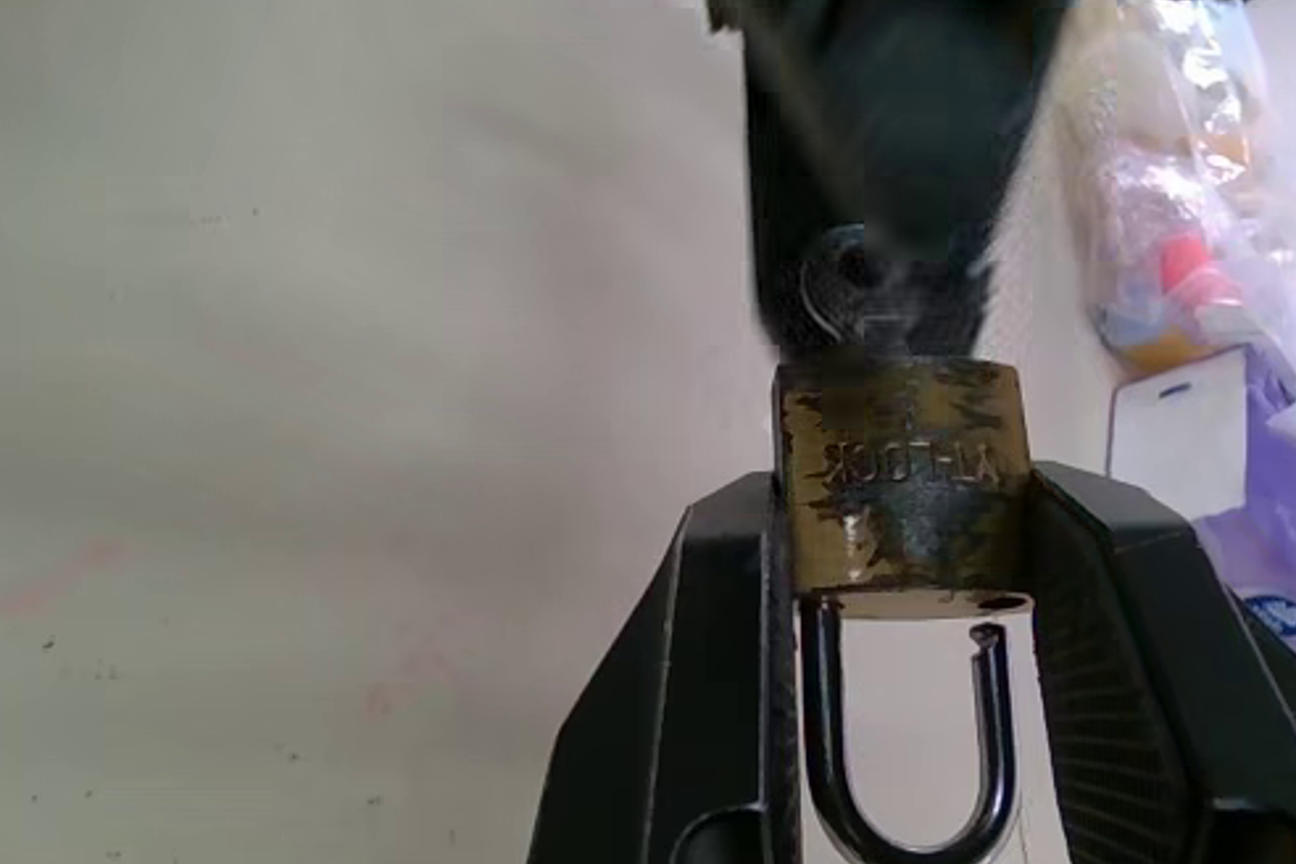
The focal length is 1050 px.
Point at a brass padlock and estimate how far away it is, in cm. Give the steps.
Location: (904, 459)
Opposite edges: (783, 486), (1023, 486)
Apparent span = 1023 - 783 = 240 px
True span ≈ 2.2 cm
Depth = focal length · true span / apparent span = 1050 · 2.2 / 240 = 9.6 cm
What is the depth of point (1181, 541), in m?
0.077
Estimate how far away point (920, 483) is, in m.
0.094
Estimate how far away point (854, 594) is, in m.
0.092
